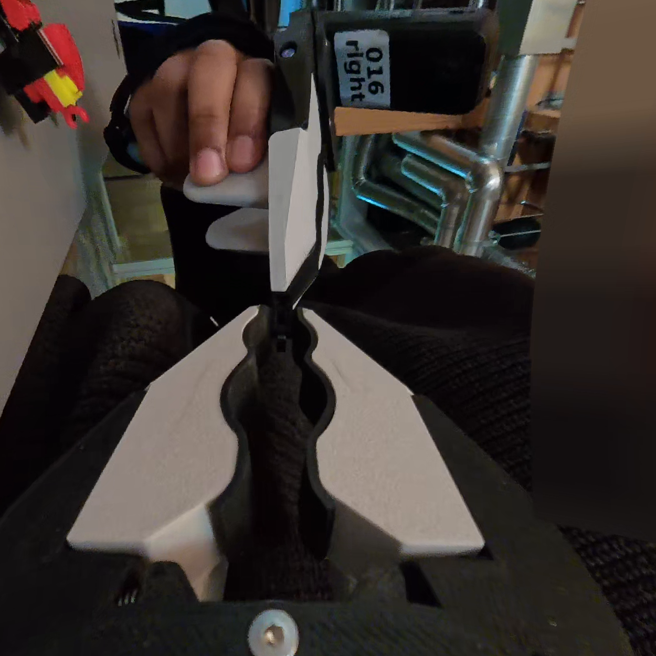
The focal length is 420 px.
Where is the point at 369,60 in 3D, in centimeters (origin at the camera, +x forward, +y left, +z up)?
(23.9, -2.0, 14.2)

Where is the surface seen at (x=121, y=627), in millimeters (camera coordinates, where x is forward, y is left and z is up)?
(46, 25, -36)

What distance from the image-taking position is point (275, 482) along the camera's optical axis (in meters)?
0.130

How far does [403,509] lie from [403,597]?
0.014 m

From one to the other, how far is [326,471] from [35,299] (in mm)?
106

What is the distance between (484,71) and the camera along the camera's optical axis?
0.227 metres

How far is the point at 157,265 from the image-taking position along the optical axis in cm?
377.0

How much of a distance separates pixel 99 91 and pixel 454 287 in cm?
29.5

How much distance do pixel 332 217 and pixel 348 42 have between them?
4879 millimetres

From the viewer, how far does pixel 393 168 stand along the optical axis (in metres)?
3.952

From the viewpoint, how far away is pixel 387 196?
391.7 cm

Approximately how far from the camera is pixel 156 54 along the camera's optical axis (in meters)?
0.219

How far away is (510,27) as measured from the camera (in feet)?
8.351

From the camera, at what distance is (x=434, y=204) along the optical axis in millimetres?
3493

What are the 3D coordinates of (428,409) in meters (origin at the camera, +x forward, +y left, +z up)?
(0.092, -0.021, -0.018)

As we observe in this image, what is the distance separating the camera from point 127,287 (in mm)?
176
